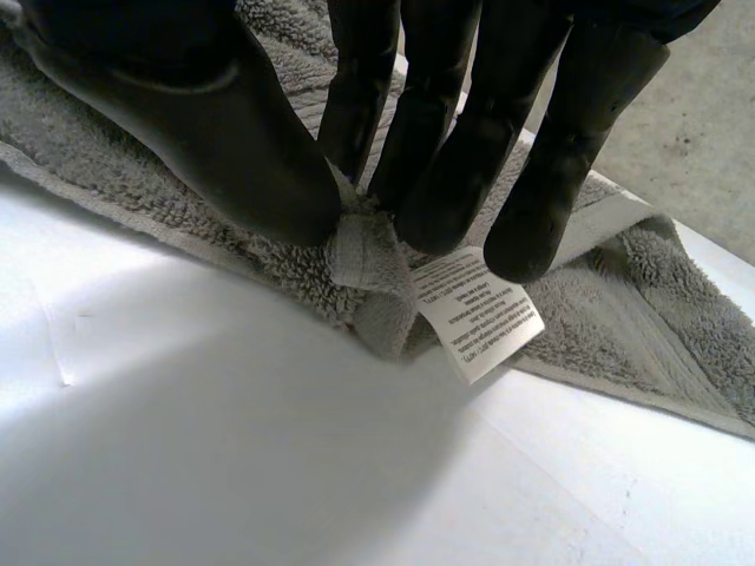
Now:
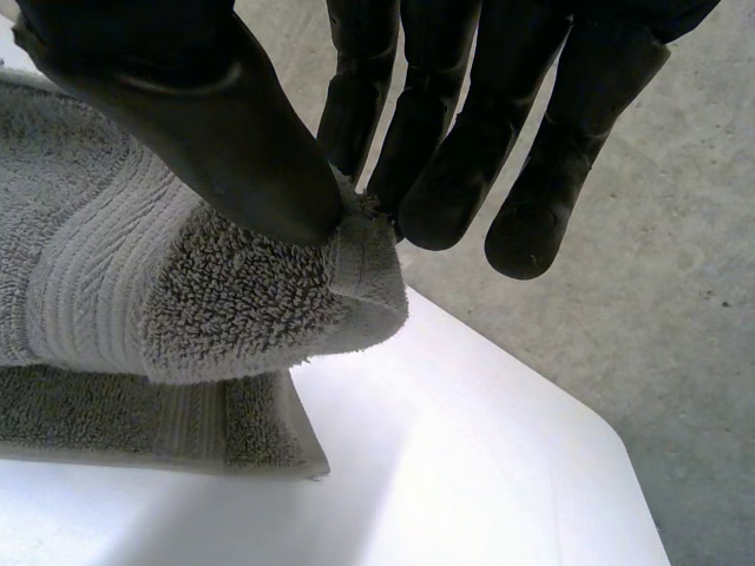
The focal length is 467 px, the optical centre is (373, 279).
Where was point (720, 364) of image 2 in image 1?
out of view
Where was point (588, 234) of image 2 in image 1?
out of view
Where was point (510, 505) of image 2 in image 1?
out of view
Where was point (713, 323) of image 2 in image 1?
out of view
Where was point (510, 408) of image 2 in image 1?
out of view
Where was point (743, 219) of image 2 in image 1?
out of view
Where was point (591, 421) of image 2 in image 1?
out of view
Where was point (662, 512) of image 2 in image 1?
out of view
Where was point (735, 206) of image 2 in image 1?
out of view
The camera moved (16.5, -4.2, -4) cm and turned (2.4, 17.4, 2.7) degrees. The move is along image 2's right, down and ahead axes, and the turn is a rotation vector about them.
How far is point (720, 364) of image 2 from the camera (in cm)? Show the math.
In image 1: out of view, so can't triangulate
Estimated depth ≈ 58.5 cm
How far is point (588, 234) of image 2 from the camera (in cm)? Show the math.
In image 1: out of view, so can't triangulate
Estimated depth ≈ 59.0 cm
